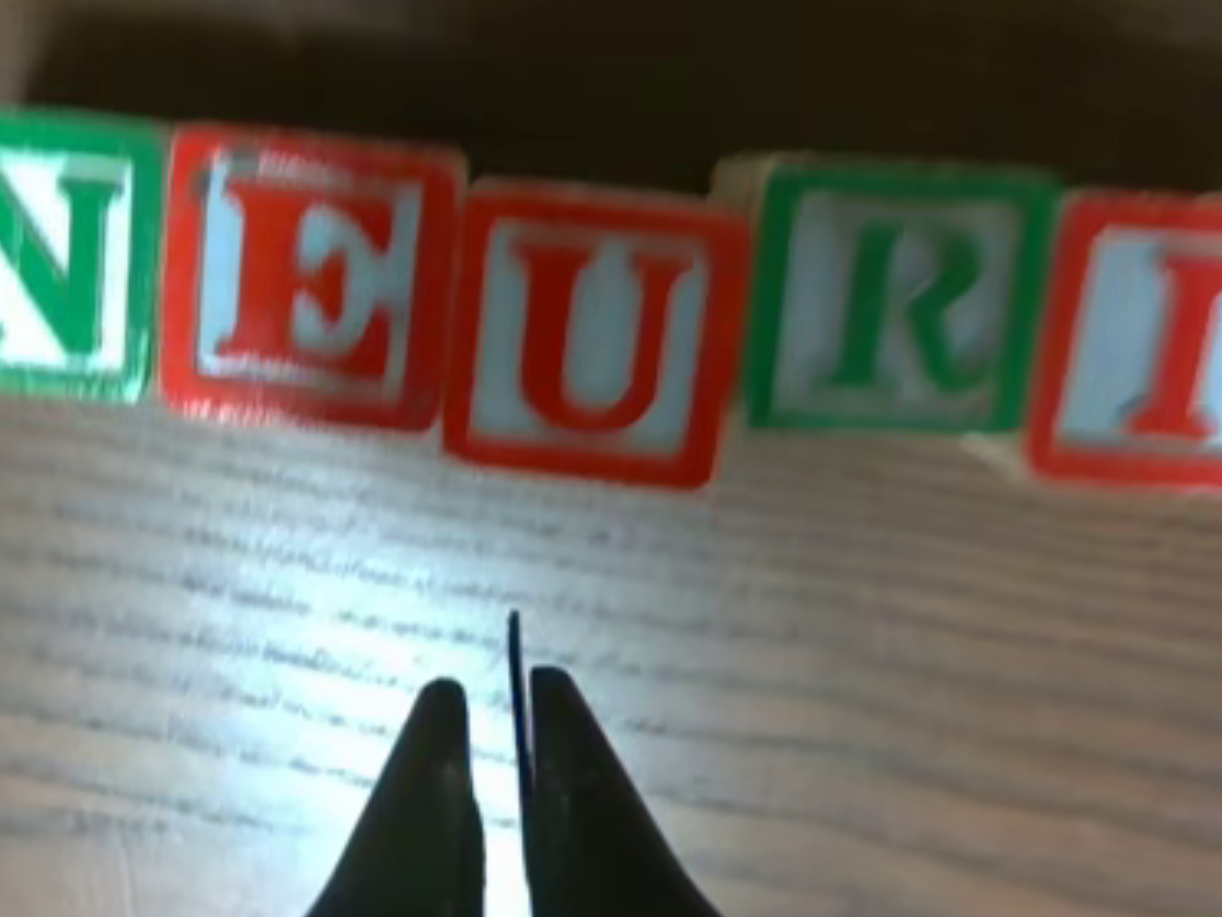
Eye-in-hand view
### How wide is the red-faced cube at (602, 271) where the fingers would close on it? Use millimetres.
29 millimetres.

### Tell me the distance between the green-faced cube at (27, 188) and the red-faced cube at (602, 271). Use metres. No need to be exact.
0.06 metres.

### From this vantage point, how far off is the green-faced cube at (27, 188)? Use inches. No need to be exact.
4 inches.

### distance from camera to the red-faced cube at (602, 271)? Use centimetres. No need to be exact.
11 centimetres.

